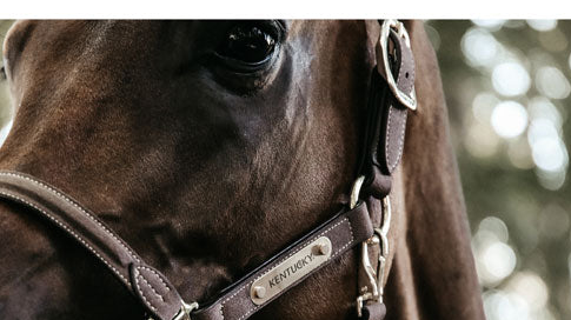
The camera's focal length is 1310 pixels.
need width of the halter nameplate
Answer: 1.5 cm
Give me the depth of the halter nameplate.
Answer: 84.1 cm
